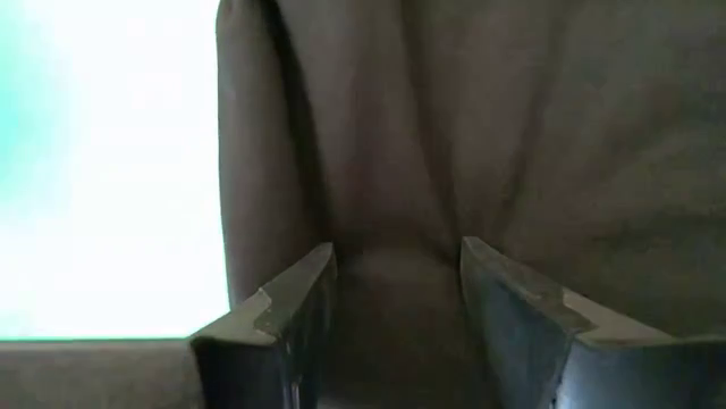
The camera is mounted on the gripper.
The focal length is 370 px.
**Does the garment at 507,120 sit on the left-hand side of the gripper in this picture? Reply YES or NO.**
NO

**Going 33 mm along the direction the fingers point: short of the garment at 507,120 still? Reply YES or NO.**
NO

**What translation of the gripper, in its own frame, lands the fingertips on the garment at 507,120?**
34 mm right / 41 mm up / 16 mm forward

